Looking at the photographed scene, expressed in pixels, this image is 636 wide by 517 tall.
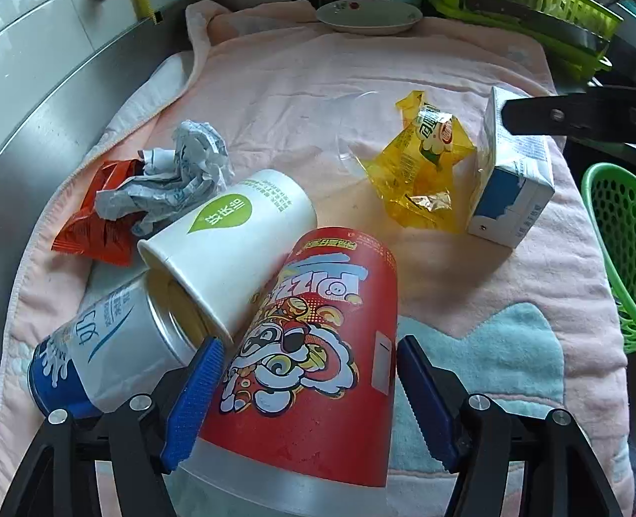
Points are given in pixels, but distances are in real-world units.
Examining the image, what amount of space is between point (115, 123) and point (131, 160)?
0.333 ft

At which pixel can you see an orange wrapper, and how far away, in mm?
(93, 233), 184 mm

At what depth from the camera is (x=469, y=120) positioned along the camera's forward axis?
25.5 cm

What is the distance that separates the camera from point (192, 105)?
12.29 inches

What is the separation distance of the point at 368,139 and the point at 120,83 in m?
0.310

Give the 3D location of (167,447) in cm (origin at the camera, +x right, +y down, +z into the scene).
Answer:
(-3.7, 4.7, 5.9)

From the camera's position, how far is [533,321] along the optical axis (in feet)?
0.517

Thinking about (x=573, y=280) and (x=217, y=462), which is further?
(x=573, y=280)

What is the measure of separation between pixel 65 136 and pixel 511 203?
38.9 cm

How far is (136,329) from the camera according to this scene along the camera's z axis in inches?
4.46

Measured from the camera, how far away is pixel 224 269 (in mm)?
128

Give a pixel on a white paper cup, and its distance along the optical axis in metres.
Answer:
(233, 238), 0.134 metres

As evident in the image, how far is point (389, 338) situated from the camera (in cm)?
11.1

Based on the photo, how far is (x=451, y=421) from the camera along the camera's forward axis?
0.066 m

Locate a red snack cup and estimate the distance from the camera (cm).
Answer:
[318,338], 9.6 cm

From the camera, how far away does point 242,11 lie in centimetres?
40.4

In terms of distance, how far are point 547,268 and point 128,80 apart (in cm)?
47.9

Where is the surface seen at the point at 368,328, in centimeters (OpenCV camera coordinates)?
(1.8, 2.4, 10.4)

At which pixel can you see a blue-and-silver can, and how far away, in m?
[108, 343], 0.111 m

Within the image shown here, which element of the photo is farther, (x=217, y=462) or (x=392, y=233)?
(x=392, y=233)

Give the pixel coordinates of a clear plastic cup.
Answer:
(358, 128)

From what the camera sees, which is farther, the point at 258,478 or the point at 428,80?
the point at 428,80

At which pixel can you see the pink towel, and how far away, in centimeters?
[308,73], 31.9 centimeters
